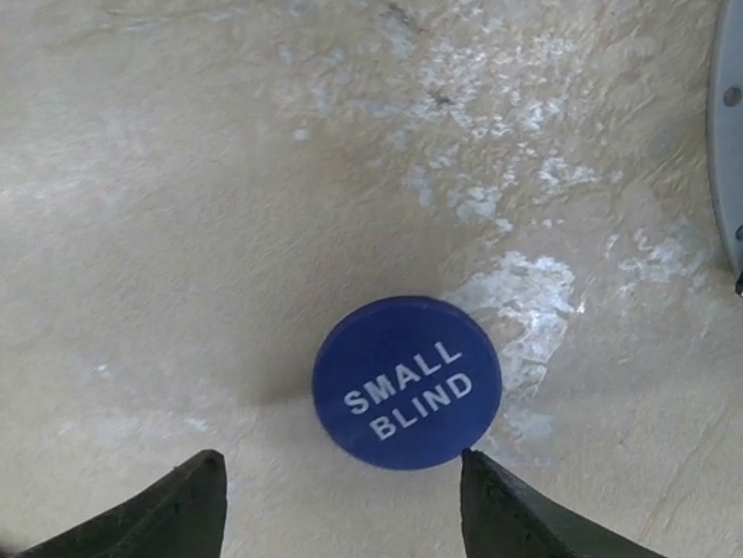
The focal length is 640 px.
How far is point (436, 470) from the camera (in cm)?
17.3
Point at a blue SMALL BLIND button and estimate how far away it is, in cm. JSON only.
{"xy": [405, 368], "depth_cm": 15.3}
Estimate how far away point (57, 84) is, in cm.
13.5
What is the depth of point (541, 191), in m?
0.14
